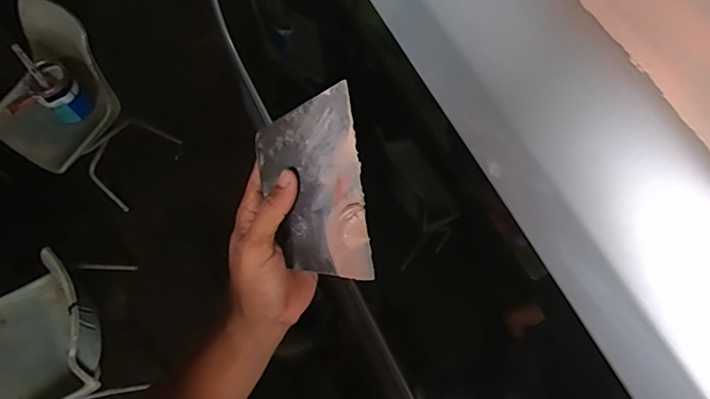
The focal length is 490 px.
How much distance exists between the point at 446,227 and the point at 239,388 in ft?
5.787

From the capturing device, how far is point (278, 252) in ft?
1.247

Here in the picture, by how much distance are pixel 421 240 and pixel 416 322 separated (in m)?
0.366

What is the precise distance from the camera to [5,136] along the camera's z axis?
187.5 centimetres

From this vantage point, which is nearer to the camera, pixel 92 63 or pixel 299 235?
pixel 299 235

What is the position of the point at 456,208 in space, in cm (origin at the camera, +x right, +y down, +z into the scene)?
(42.8, 3.6, 204.8)

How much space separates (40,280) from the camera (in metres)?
1.695

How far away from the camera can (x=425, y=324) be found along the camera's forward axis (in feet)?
7.001

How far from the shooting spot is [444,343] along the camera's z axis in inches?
82.61

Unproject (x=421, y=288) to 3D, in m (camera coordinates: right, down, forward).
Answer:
(0.294, 0.393, 2.150)

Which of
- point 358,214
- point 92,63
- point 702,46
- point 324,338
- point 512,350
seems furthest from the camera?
point 324,338

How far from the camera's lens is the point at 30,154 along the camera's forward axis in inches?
73.24

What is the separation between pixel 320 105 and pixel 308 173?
0.053 m

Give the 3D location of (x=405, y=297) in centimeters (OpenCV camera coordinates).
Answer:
(22.4, 43.4, 215.4)

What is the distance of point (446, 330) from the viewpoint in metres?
2.123

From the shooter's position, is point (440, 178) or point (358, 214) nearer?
point (358, 214)

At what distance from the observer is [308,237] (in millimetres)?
383

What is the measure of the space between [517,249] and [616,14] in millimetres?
1842

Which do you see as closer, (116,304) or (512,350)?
(512,350)

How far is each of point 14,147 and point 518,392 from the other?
2004 millimetres

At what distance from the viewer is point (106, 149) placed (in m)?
1.980

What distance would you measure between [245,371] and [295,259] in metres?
0.110

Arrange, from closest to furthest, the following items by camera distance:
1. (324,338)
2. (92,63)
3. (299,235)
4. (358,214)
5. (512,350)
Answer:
(358,214) → (299,235) → (512,350) → (92,63) → (324,338)
